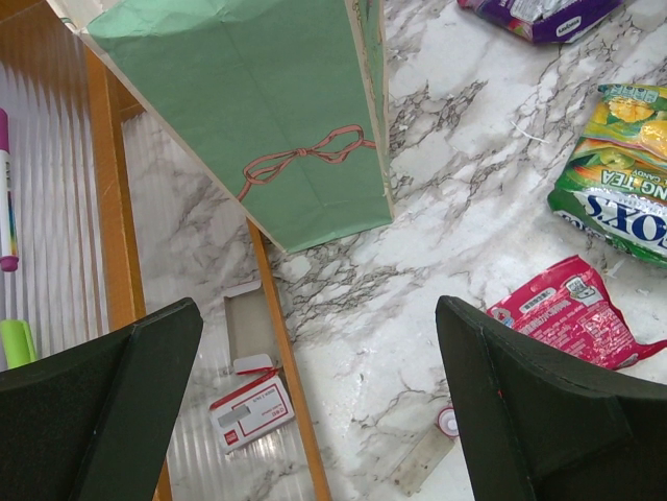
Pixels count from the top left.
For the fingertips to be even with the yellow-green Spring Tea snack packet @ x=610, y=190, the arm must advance 15.3 centimeters.
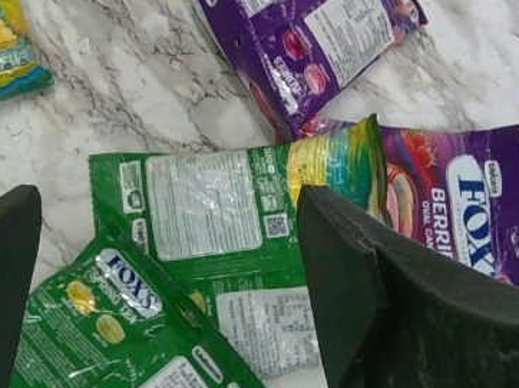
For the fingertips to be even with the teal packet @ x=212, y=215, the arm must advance 7.4 centimeters.
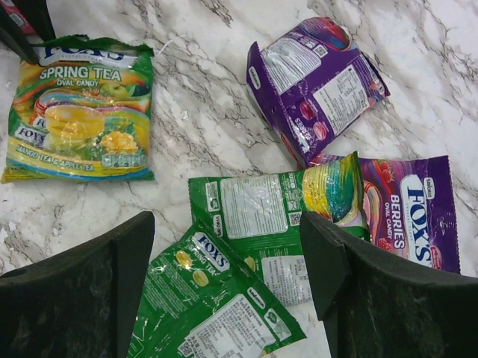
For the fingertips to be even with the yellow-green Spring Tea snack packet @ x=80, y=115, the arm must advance 13.3 centimeters.
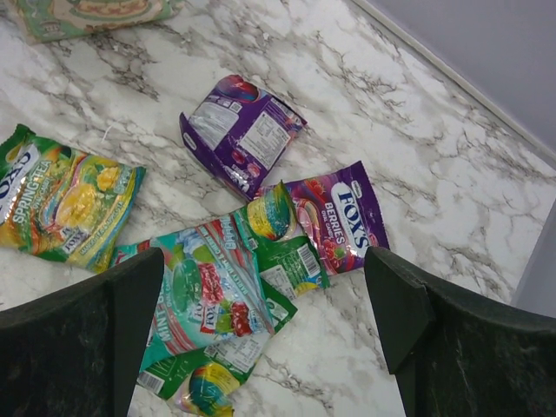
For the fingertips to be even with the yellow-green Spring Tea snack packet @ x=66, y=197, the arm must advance 16.4 centimeters.
